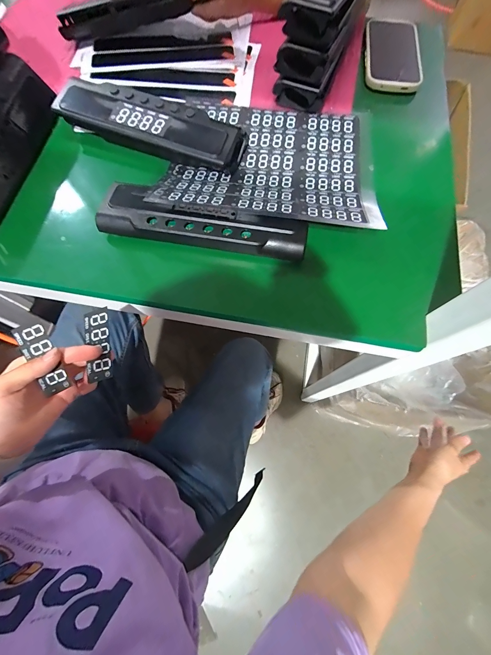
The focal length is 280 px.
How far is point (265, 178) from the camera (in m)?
0.34
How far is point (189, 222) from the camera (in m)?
0.31
